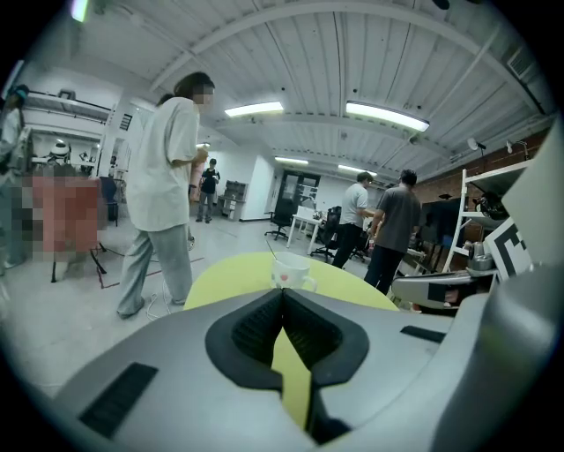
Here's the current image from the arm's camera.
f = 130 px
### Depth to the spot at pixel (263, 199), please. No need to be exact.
~5.7m.

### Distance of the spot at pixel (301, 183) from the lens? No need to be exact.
~5.5m.

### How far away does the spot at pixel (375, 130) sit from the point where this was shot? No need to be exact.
~2.1m.

